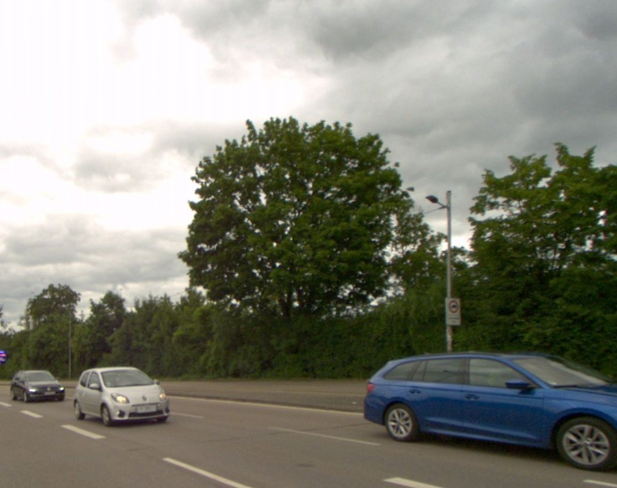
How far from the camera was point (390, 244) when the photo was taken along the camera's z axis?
31.5m

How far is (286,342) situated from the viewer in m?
33.6

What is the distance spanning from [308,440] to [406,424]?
6.37 feet

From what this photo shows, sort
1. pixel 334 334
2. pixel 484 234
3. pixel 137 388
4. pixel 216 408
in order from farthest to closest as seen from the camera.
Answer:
1. pixel 334 334
2. pixel 484 234
3. pixel 216 408
4. pixel 137 388

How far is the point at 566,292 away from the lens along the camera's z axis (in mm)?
24168

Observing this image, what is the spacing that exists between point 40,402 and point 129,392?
12.3 m

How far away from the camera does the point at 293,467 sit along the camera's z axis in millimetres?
7654

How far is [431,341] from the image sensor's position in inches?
1085

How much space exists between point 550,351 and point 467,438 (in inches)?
684

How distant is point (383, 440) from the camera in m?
9.39

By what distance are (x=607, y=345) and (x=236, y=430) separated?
1637cm

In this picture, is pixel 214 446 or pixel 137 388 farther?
pixel 137 388

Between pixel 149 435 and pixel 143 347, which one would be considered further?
pixel 143 347

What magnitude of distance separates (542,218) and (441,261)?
6.48 metres

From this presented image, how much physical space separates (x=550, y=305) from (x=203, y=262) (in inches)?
671

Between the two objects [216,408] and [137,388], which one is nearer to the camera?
[137,388]

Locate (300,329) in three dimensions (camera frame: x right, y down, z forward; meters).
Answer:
(-0.51, 4.93, 32.68)

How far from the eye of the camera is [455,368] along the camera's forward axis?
8863mm

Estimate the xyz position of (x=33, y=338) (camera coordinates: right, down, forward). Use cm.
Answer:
(-3496, 1098, 6261)

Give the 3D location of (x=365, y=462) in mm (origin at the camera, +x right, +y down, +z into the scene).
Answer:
(852, 3195, 8065)

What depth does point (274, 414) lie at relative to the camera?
595 inches

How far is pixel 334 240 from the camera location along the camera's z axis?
107 ft

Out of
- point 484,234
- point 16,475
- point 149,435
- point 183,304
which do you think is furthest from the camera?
point 183,304
